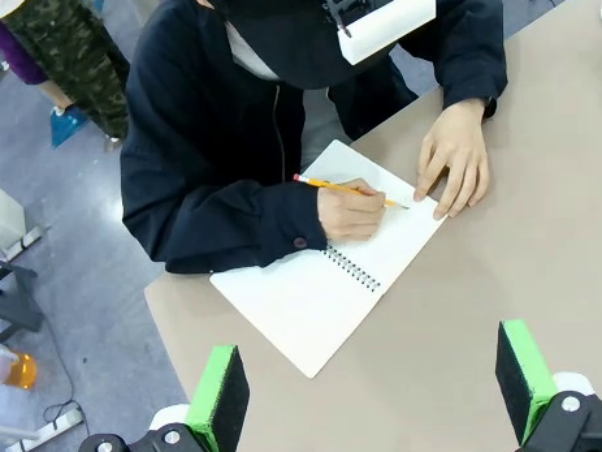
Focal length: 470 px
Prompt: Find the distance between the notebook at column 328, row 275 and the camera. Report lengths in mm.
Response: 606mm

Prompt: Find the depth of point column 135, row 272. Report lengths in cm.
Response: 181.8cm

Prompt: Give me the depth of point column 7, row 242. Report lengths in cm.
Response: 201.7cm

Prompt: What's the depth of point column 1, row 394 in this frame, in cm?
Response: 179.5cm

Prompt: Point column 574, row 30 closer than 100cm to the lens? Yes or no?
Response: yes

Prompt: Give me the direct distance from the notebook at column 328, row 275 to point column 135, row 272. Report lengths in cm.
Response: 140.5cm

